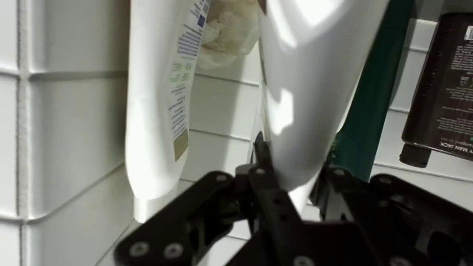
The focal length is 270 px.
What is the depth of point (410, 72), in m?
0.320
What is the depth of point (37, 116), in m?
0.129
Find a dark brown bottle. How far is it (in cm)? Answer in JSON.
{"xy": [443, 92], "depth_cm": 27.1}
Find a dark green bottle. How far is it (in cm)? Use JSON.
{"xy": [373, 95], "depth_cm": 25.9}
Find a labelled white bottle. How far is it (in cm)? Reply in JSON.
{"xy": [157, 103], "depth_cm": 16.9}
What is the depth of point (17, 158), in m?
0.131
